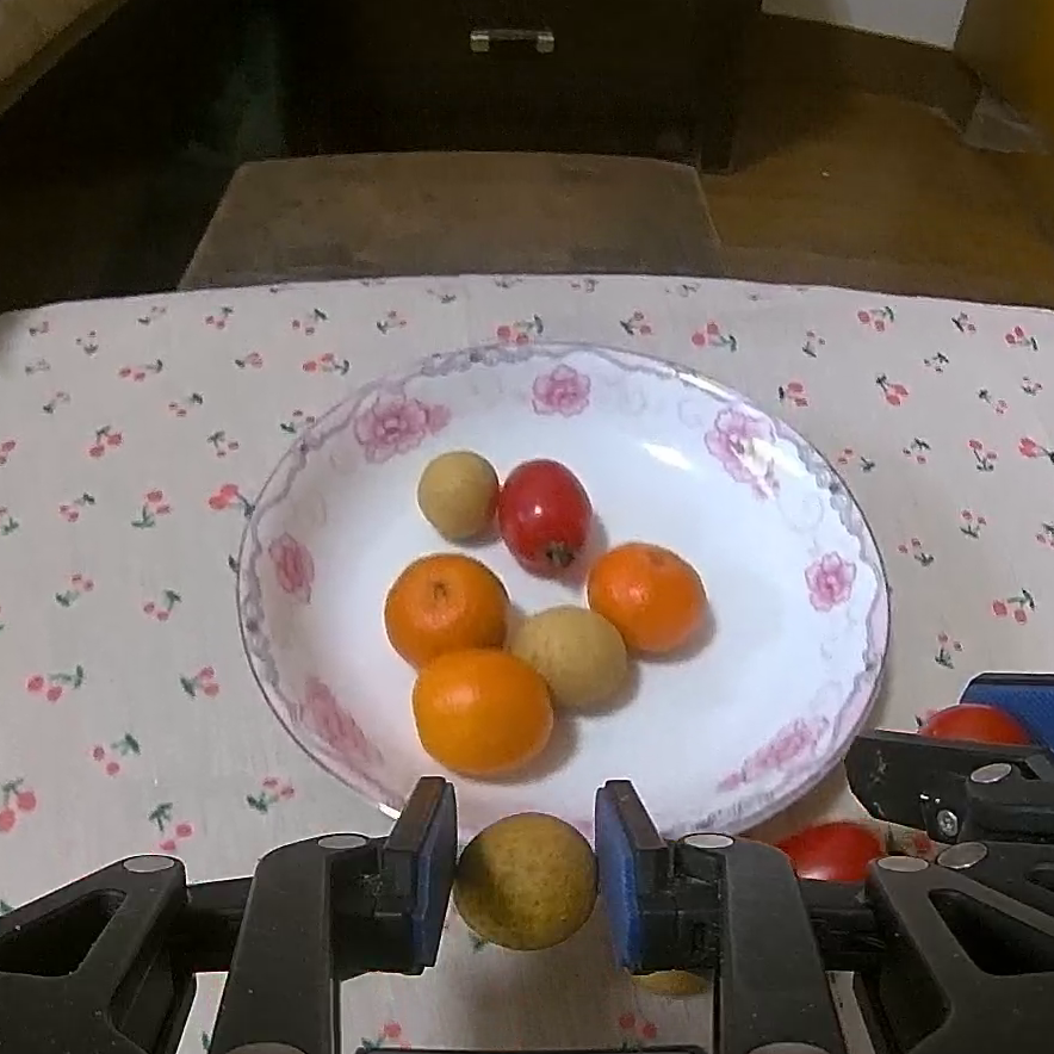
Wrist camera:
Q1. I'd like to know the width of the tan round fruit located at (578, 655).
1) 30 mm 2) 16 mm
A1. 1) 30 mm

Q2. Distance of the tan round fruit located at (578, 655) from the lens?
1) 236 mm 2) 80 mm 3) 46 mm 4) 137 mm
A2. 1) 236 mm

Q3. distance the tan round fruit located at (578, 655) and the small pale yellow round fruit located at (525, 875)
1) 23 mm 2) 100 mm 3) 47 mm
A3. 2) 100 mm

